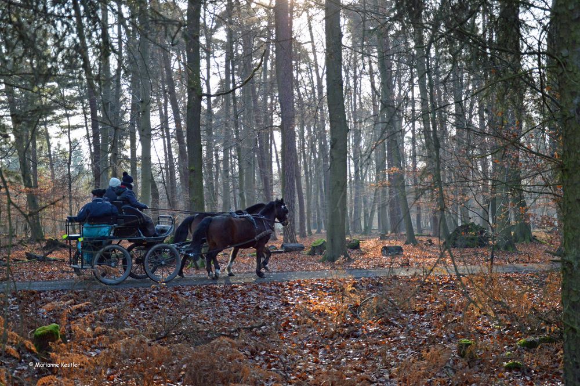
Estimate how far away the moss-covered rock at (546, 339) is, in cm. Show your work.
Endpoints: (538, 339), (556, 339)
True size ≈ 27.2 cm
Size in the image = 556 − 538 = 18 px
Focal length ≈ 500 px
Distance = focal length × true size / size in the image = 500 × 27.2 / 18 = 755.6 cm
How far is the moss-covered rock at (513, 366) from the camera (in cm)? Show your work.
Endpoints: (504, 365), (523, 365)
True size ≈ 26.8 cm
Size in the image = 523 − 504 = 19 px
Distance = focal length × true size / size in the image = 500 × 26.8 / 19 = 705.3 cm
